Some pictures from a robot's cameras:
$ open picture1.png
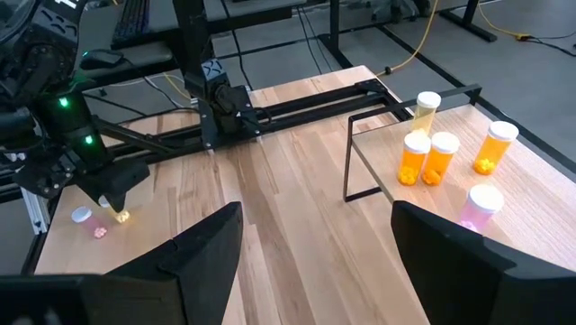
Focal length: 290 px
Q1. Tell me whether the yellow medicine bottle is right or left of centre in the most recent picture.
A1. right

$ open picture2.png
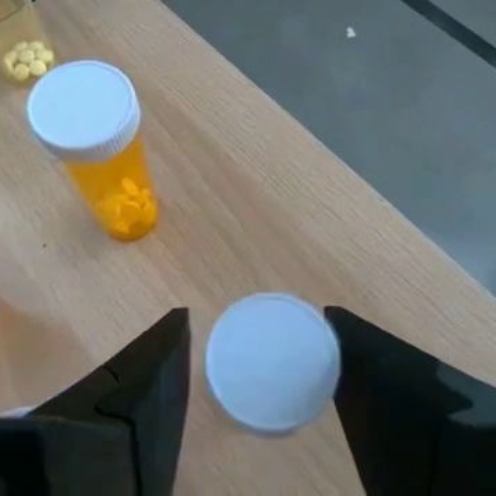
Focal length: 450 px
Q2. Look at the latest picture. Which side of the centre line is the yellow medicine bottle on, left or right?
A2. left

